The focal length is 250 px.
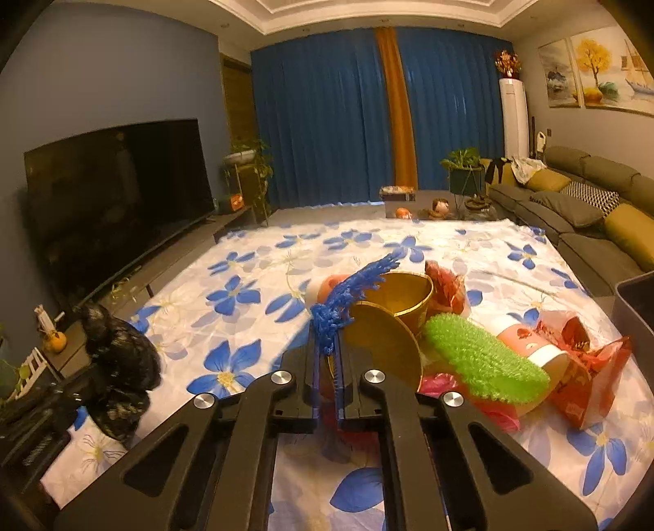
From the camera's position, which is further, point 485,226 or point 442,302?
point 485,226

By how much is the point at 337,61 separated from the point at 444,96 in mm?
1395

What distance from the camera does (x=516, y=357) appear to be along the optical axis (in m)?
0.12

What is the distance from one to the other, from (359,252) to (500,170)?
256.2 cm

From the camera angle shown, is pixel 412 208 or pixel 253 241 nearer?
pixel 253 241

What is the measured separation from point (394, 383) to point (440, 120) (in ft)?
10.98

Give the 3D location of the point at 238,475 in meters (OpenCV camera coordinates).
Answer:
(-0.020, 0.049, 0.041)

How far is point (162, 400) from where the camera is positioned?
20.7 centimetres

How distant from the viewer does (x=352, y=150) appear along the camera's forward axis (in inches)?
115.01

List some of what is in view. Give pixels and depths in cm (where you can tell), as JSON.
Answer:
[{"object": "blue foam net sleeve", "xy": [352, 292]}, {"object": "sofa", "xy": [591, 257]}, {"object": "pink-and-white cup", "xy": [531, 345], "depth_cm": 14.1}, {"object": "green foam net", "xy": [482, 362]}, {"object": "black bag", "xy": [119, 360], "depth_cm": 11.5}]

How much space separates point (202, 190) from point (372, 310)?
79.12 inches

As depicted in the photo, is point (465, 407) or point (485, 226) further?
point (485, 226)

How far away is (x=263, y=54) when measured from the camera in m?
2.46

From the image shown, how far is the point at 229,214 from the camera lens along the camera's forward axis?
1983 mm

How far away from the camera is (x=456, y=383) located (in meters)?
0.13

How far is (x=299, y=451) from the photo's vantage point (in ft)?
0.53

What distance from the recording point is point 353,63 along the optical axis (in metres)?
2.38

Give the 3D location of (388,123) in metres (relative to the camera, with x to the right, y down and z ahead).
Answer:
(0.779, -1.759, 2.671)
